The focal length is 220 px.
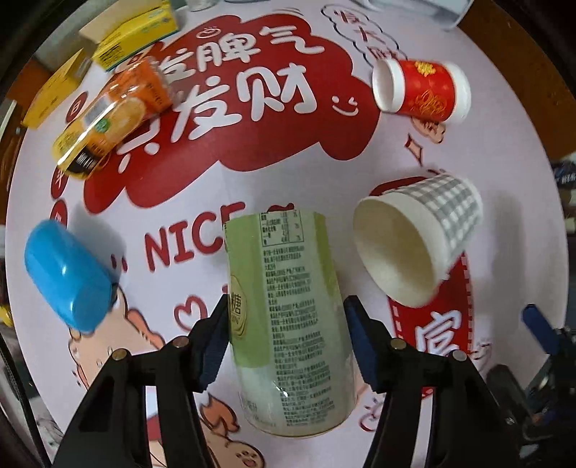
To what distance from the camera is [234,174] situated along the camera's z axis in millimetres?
161

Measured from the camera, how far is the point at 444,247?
90 millimetres

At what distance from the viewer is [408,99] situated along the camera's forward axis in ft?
0.428

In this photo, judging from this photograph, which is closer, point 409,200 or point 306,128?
point 409,200

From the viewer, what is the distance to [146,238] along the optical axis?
15.6 cm

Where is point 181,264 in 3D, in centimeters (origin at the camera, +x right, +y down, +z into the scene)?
(-8.0, 1.5, 15.5)

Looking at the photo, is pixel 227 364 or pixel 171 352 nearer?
pixel 171 352

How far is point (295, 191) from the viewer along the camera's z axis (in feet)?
0.526

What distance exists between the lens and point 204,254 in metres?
0.155

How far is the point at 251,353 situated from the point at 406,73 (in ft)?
0.693

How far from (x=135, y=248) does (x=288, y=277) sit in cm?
14.8

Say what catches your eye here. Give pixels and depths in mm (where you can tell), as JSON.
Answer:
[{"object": "red paper cup", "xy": [421, 90], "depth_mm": 120}, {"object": "pale green cup", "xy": [288, 309], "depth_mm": 80}, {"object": "blue plastic cup", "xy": [68, 275]}, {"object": "orange juice bottle", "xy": [107, 119]}, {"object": "grey-checked paper cup", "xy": [413, 237], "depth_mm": 95}]

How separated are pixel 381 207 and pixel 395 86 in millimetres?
110

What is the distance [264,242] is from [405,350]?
0.069m

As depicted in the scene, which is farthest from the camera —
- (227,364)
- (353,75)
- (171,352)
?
(353,75)

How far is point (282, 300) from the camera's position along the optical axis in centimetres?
8.0

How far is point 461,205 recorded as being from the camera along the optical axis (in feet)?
0.330

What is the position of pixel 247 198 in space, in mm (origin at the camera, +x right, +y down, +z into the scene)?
(-29, -33, 159)
